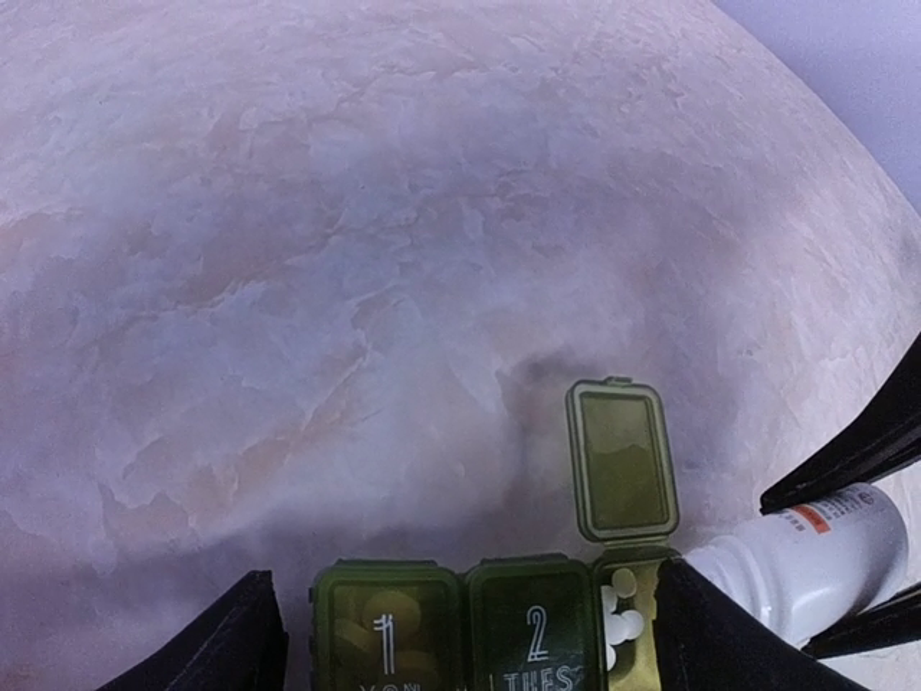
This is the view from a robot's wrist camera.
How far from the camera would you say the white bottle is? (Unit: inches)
Approximately 3.1 in.
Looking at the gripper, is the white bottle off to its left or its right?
Right.
